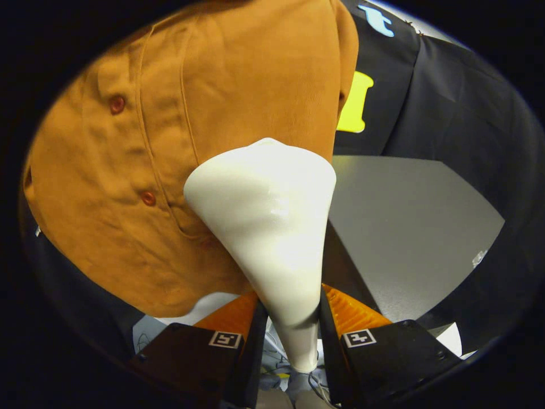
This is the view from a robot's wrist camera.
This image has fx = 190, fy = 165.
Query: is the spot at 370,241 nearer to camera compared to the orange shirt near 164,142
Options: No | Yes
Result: No
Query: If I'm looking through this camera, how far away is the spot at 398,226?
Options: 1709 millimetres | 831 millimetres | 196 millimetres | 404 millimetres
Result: 196 millimetres
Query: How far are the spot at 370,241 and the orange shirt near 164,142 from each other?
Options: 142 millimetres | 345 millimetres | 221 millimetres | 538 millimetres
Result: 221 millimetres
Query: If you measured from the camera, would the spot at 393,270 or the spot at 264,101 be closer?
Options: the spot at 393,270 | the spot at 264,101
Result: the spot at 264,101
